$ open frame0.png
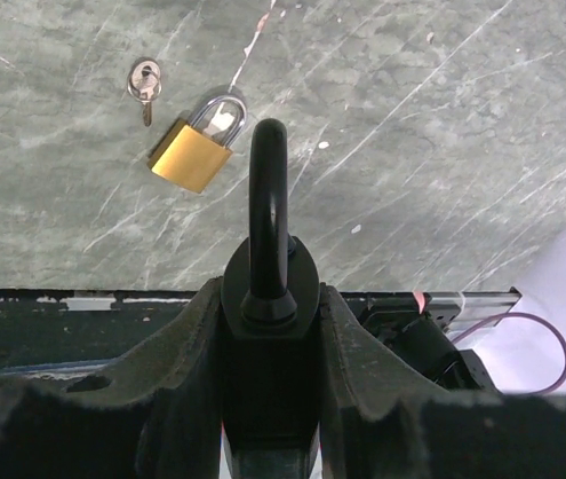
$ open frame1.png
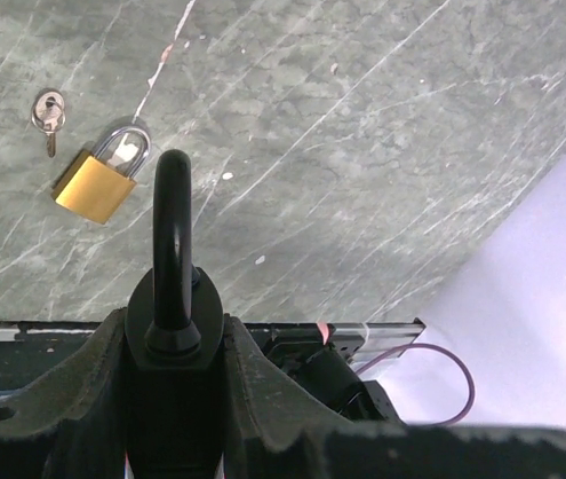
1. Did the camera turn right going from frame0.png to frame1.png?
yes
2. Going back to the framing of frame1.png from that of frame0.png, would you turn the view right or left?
right
